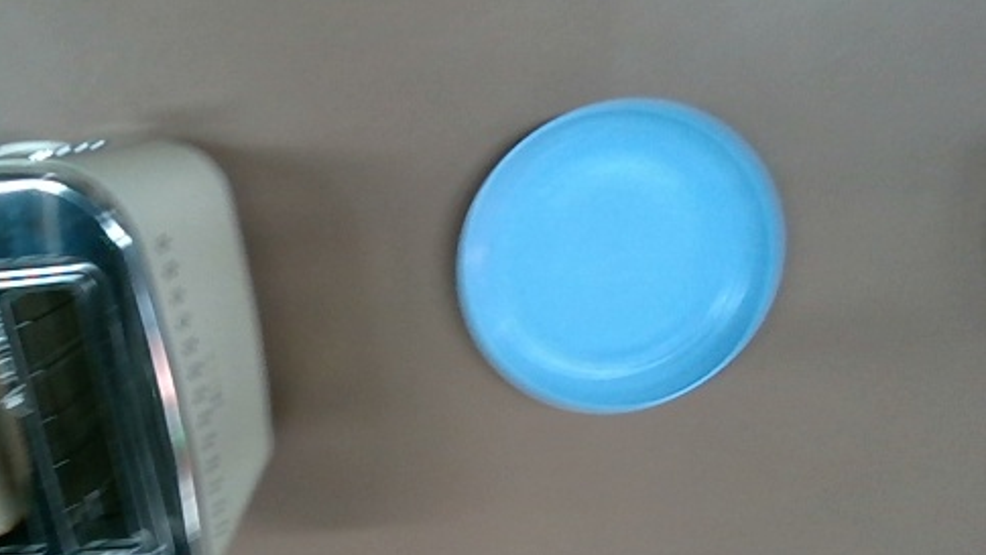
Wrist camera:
Query: quick one: does the blue plate seen at column 621, row 251 move right or left to get to the toaster?
[A] left
[B] right
Result: A
Query: If the robot picked up the toaster and set it down at the blue plate seen at column 621, row 251, would the object move farther from the camera or closer to the camera?
[A] farther
[B] closer
Result: A
Query: The blue plate seen at column 621, row 251 narrower than 10 inches?
[A] No
[B] Yes
Result: B
